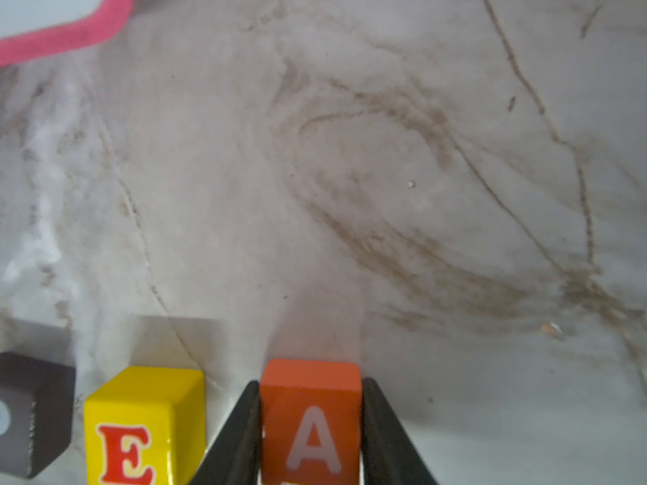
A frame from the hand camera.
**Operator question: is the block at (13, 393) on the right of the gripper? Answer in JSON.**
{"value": false}

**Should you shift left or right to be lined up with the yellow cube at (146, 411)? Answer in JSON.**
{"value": "left"}

